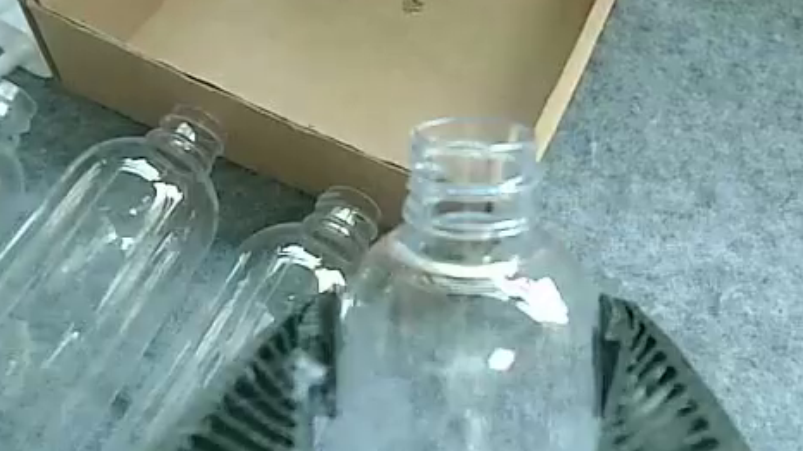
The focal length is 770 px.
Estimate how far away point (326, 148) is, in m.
0.215
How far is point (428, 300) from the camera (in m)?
0.111
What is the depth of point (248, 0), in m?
0.281
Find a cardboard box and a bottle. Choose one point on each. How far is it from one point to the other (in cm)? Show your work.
Cardboard box: pixel (192, 0), depth ≈ 27.6 cm
Bottle: pixel (460, 436), depth ≈ 11.2 cm
Gap across the image ≈ 14.2 cm
Depth gap = 27.6 - 11.2 = 16.4 cm
Distance = sqrt(gap across the image^2 + depth gap^2) = sqrt(14.2^2 + 16.4^2) = 21.7 cm
